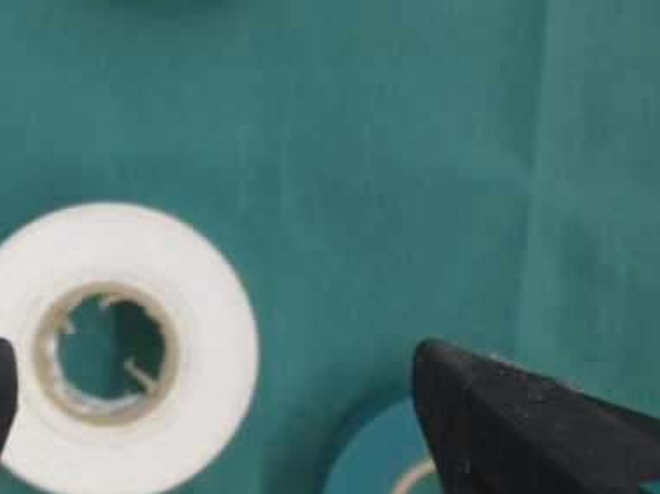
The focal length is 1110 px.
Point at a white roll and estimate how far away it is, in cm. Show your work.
Location: (87, 447)
Opposite edges: (54, 212), (171, 488)
Apparent span = √((171 - 54)² + (488 - 212)²) = 300 px
Physical span ≈ 7.7 cm
Depth = focal length × physical span / apparent span = 1110 × 7.7 / 300 = 28.5 cm
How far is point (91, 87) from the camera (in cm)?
29.4
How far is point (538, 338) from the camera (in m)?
0.30
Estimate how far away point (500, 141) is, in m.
0.30
